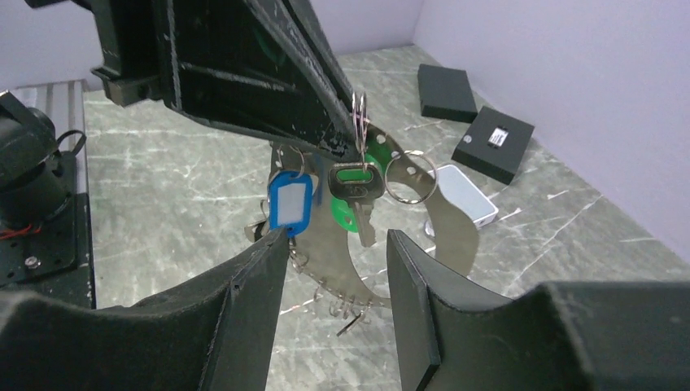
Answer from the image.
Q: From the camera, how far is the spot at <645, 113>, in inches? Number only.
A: 19.5
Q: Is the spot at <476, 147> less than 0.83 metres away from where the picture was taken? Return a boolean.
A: True
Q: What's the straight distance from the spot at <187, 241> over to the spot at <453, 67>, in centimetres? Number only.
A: 66.3
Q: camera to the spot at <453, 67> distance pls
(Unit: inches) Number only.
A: 31.3
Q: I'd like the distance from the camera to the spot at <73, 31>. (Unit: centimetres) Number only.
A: 56.4
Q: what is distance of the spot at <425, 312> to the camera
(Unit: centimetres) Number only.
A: 7.4
